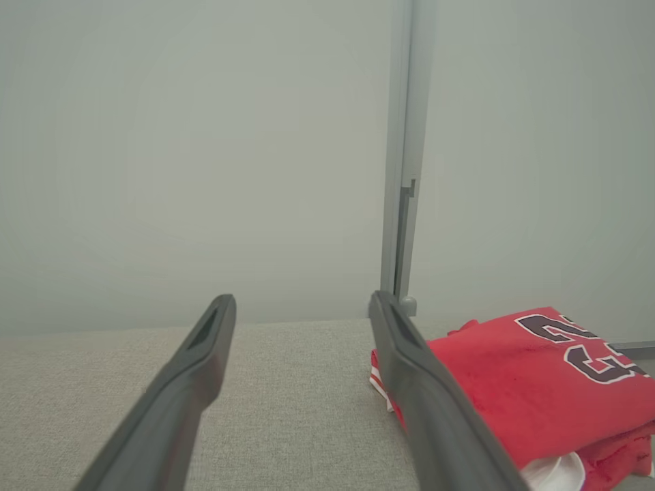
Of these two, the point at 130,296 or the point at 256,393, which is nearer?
the point at 256,393

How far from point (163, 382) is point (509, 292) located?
0.83 meters

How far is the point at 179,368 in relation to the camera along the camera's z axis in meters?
0.08

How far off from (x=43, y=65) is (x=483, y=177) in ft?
2.69

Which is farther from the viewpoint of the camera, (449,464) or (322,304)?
(322,304)

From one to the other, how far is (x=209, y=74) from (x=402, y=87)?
1.102 ft

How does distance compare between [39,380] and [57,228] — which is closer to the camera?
[39,380]

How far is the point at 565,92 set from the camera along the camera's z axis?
2.099 feet

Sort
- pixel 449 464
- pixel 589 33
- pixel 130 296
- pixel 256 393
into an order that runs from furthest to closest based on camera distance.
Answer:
pixel 130 296, pixel 589 33, pixel 256 393, pixel 449 464

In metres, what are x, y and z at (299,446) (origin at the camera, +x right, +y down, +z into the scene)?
(-0.022, 0.162, 0.259)

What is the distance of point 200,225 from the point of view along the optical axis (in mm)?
671

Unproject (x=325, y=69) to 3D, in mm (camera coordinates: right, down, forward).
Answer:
(-5, -302, 605)

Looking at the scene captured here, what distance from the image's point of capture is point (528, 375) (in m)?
0.27

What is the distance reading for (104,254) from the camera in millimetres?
673

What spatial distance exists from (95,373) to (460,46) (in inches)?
28.51

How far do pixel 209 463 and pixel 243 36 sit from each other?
24.35 inches

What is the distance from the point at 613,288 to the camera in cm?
78.4

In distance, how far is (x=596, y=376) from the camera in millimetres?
264

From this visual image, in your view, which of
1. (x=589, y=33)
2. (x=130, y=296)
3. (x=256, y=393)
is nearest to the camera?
(x=256, y=393)

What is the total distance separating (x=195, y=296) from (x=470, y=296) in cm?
61.0

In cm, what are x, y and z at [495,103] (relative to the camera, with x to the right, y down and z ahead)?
(29.7, -25.0, 64.2)

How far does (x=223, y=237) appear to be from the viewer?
683 millimetres

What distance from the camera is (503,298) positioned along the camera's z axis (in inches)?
30.55
